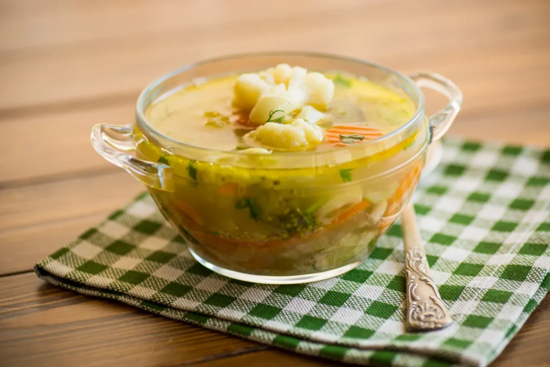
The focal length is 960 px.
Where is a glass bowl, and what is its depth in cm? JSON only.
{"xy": [281, 187], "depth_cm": 40.1}
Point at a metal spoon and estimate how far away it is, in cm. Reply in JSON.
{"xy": [419, 281], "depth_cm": 43.1}
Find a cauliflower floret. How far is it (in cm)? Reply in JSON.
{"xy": [280, 91], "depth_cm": 45.0}
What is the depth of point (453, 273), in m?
0.442
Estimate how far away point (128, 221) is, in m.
0.500
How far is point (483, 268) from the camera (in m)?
0.443
